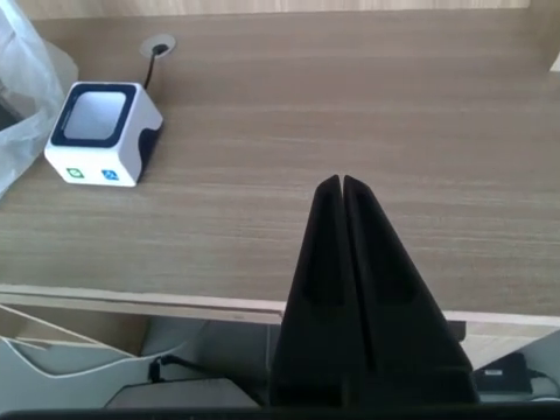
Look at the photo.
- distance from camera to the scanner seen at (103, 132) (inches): 17.0
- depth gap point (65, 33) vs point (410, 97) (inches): 6.2
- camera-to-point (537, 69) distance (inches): 18.8
